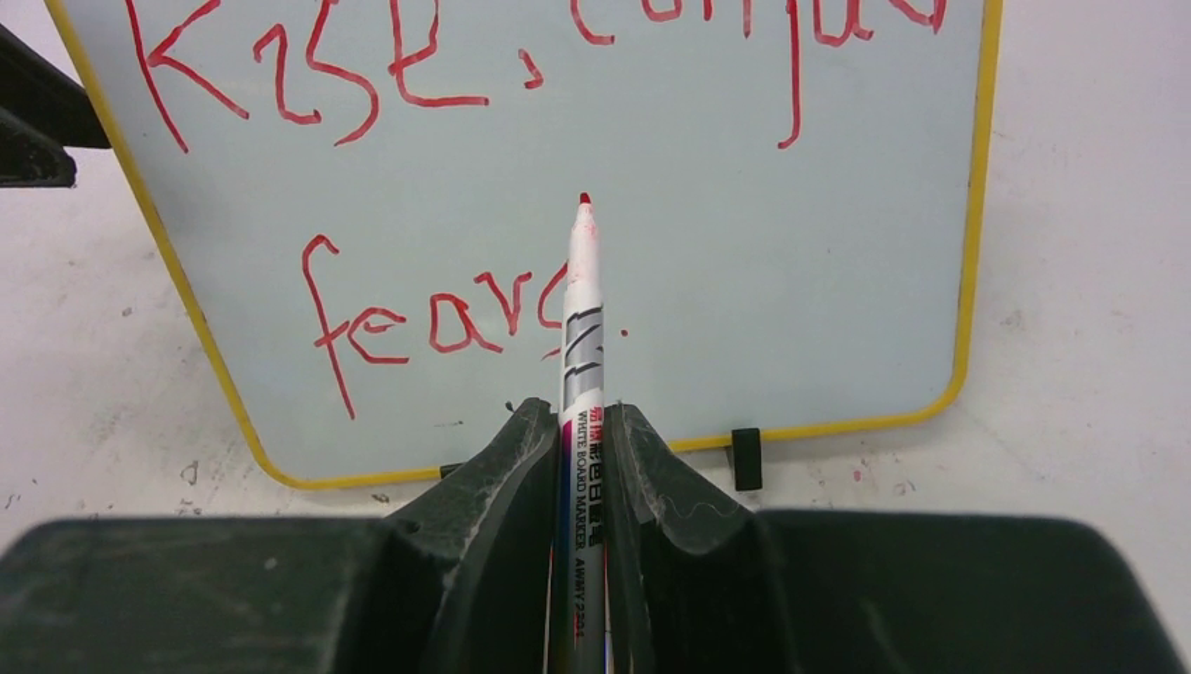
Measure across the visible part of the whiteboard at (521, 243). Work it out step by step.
True span: about 35.2 cm
Edge pixels: (159, 243), (976, 243)
Span in pixels = 976 - 159 = 817 px
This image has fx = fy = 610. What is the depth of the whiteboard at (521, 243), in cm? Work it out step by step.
Depth = focal length * true span / span in pixels = 610 * 35.2 / 817 = 26.3 cm
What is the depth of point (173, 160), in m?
0.250
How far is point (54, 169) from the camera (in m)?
0.210
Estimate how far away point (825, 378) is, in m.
0.282
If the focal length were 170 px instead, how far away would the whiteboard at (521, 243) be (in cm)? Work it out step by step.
Depth = focal length * true span / span in pixels = 170 * 35.2 / 817 = 7.3 cm
